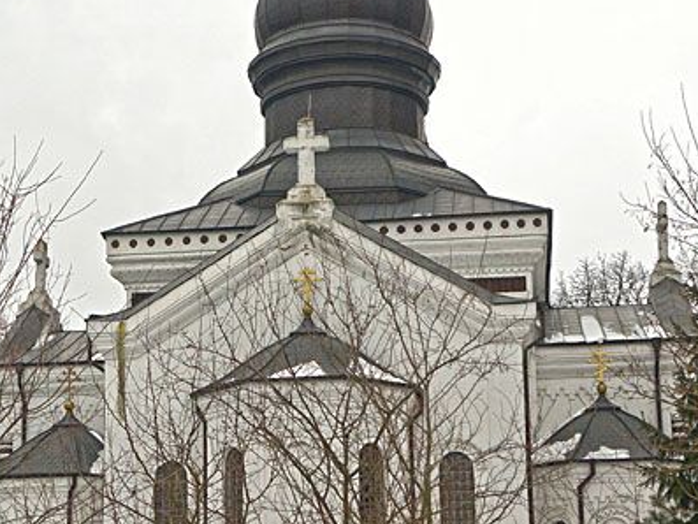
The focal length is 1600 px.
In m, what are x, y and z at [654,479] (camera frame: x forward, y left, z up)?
(17.17, -3.24, -2.30)

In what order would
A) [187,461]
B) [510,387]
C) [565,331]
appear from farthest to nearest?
[565,331], [510,387], [187,461]

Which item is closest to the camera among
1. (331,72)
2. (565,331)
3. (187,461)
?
(187,461)

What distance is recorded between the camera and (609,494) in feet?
82.0

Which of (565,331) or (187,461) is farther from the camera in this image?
(565,331)

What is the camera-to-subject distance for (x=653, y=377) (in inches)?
1069

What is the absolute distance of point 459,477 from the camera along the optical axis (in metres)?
24.4

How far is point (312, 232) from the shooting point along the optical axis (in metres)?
25.1

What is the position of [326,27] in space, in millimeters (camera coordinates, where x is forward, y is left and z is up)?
(35114, 504, 5172)

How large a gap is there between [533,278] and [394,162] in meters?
4.07

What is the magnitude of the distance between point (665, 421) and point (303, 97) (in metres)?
11.3

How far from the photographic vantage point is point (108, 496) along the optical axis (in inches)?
415

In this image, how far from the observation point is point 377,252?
24888 millimetres

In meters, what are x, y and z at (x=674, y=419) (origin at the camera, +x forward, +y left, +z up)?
(23.94, -4.80, -2.32)

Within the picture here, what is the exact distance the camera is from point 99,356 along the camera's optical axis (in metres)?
28.9

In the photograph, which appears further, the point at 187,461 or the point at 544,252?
the point at 544,252

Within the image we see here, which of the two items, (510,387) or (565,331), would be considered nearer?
(510,387)

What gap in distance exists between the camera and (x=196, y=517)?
10.3 metres

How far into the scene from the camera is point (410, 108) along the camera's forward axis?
35392mm

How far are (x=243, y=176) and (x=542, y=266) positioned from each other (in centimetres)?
683

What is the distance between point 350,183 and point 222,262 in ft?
22.1

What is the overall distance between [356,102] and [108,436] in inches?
514

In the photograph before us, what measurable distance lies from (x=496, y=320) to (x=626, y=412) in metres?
3.62
